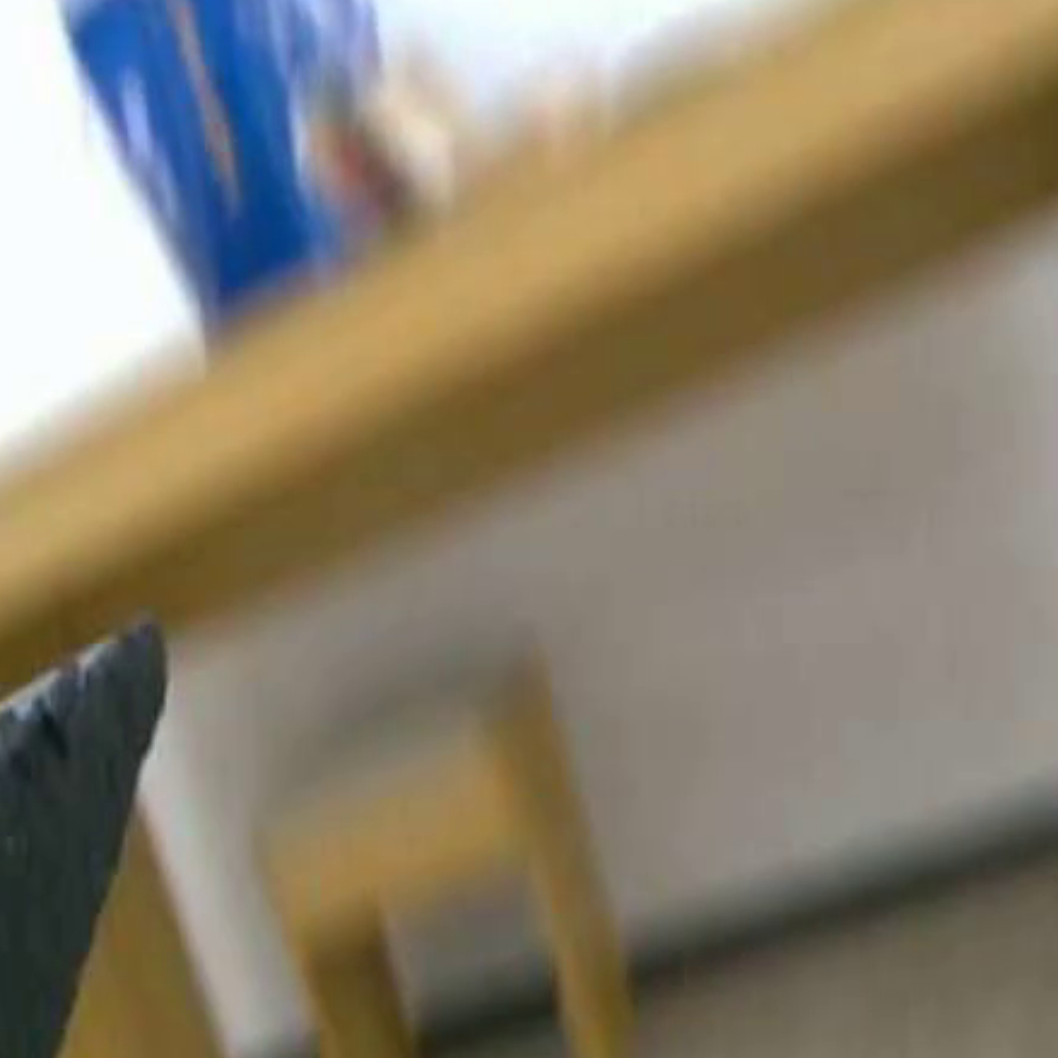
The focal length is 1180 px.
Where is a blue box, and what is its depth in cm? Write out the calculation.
Pixel: (230, 68)
Edge pixels: (102, 122), (374, 31)
Apparent size = √((374 - 102)² + (122 - 31)²) = 287 px
Real size ≈ 28.1 cm
Depth = focal length · real size / apparent size = 1180 · 28.1 / 287 = 115.5 cm
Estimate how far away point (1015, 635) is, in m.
1.454
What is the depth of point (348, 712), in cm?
170.6
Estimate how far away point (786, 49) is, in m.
0.904
